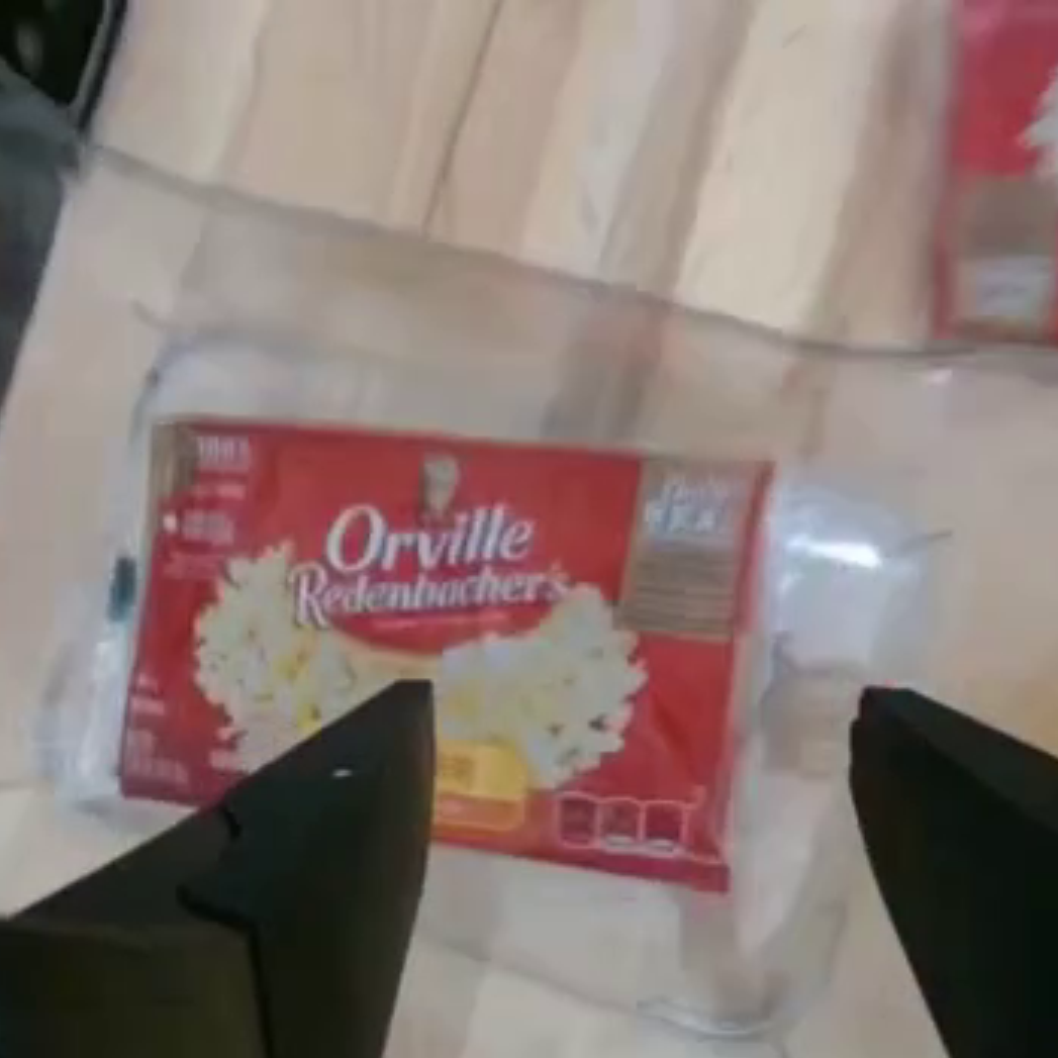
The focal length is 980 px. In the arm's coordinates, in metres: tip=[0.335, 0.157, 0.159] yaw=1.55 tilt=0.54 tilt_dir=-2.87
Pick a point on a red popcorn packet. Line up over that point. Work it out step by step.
Red popcorn packet: at (435, 650)
Going straight down, the gripper lands at: (683, 713)
Gap right in the picture ≈ -0.060 m
Gap up in the picture ≈ 0.016 m
Picture right, in the arm's axes = (cos(yaw), sin(yaw)) = (cos(1.55), sin(1.55)) = (0.021, 1.000)
Picture up, in the arm's axes = (-sin(yaw), cos(yaw)) = (-1.000, 0.021)
Move = gap right · picture right + gap up · picture up = -0.060 · (0.021, 1.000) + 0.016 · (-1.000, 0.021) = (-0.017, -0.060) m
Target = tip + move = (0.335, 0.157) + (-0.017, -0.060) = (0.318, 0.097) m
Length of the move = √((-0.017)² + (-0.060)²) = 0.062 m
Lined up already (within 0.02 m)? 0.062 ≥ 0.02, so no
